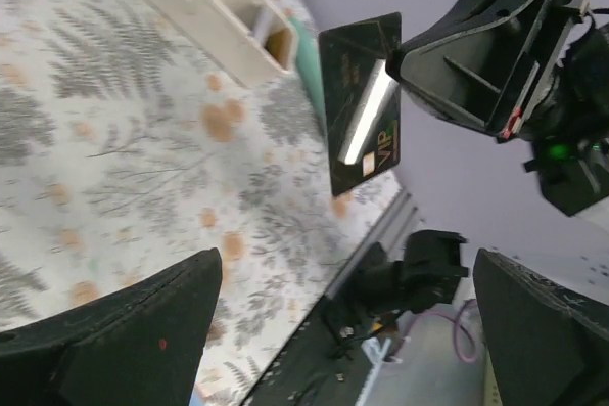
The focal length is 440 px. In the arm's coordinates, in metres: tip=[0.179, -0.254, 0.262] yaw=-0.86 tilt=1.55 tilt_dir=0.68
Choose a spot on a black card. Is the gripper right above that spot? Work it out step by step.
Black card: at (355, 45)
Where the gripper would land: (22, 384)
Error right in the picture ~ -0.010 m (measured in the arm's xy plane; from this camera angle, the point appears right of the landing spot)
Error up in the picture ~ 0.108 m
Picture right, in the arm's axes = (cos(yaw), sin(yaw)) = (cos(-0.86), sin(-0.86)) = (0.652, -0.758)
Picture up, in the arm's axes = (-sin(yaw), cos(yaw)) = (0.758, 0.652)
Move = error right * picture right + error up * picture up = -0.010 * (0.652, -0.758) + 0.108 * (0.758, 0.652) = (0.075, 0.078) m
Target = tip + move = (0.179, -0.254) + (0.075, 0.078) = (0.254, -0.176) m
Length of the move = sqrt(0.075**2 + 0.078**2) = 0.108 m
Lined up (within 0.02 m)? 0.108 >= 0.02, so no
